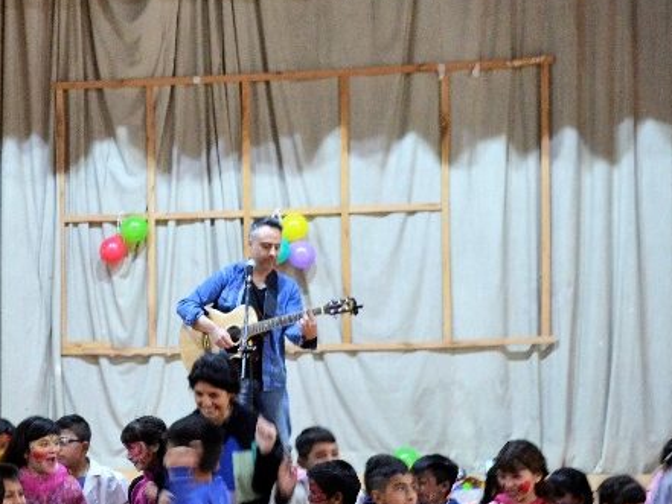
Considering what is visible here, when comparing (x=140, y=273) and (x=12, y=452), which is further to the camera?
(x=140, y=273)

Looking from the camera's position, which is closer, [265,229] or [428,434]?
[265,229]

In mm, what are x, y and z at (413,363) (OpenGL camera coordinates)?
(410, -593, -9018)

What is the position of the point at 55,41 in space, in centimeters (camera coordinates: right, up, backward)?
(-155, 117, -931)

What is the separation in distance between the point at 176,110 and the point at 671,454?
14.1 ft

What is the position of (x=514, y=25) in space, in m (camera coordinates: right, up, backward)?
(0.93, 1.19, -9.06)

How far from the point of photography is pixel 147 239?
361 inches

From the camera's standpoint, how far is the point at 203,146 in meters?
9.23

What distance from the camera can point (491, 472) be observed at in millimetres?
5923

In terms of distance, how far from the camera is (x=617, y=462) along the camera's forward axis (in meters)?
8.81

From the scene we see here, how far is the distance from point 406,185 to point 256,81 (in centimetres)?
99

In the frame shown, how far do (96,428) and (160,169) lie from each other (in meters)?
1.47

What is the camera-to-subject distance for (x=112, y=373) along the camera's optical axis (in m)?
9.15

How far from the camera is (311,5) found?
9211mm

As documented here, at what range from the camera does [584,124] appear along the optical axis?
9000 millimetres

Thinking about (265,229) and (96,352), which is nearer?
(265,229)

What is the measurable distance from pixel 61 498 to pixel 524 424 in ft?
12.0

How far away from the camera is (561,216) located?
8994mm

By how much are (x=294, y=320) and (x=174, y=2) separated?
316 cm

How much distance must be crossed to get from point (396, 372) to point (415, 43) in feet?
5.78

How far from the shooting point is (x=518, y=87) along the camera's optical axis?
29.8 ft
